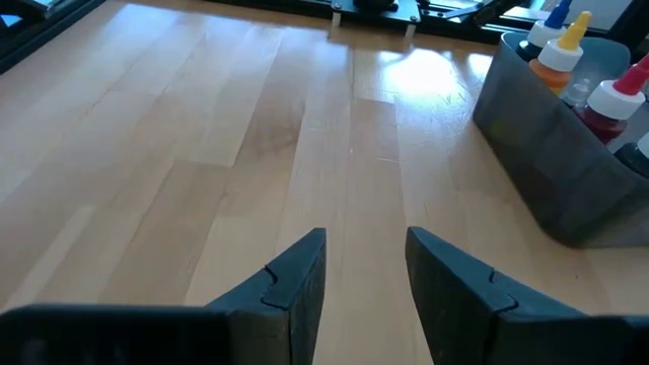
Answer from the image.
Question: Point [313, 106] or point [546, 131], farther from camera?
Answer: point [313, 106]

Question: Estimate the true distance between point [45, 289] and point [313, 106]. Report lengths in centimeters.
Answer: around 25.3 cm

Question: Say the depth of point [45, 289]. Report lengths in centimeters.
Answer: around 18.7 cm

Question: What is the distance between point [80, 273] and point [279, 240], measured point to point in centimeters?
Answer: around 12.1 cm

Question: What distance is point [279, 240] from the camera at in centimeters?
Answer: around 22.8 cm

